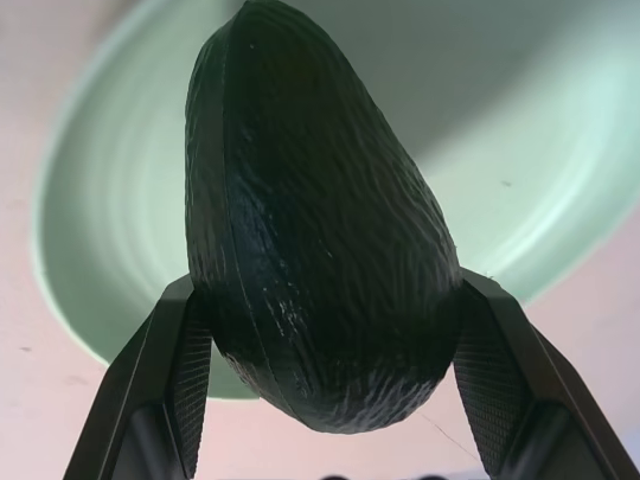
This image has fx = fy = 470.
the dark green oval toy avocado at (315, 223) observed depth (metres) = 0.085
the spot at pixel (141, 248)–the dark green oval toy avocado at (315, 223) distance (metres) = 0.108
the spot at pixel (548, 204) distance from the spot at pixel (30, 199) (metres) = 0.196
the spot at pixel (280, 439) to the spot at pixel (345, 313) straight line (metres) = 0.300
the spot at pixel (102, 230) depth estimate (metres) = 0.160
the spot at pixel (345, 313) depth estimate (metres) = 0.086
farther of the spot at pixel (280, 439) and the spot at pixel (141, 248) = spot at pixel (280, 439)
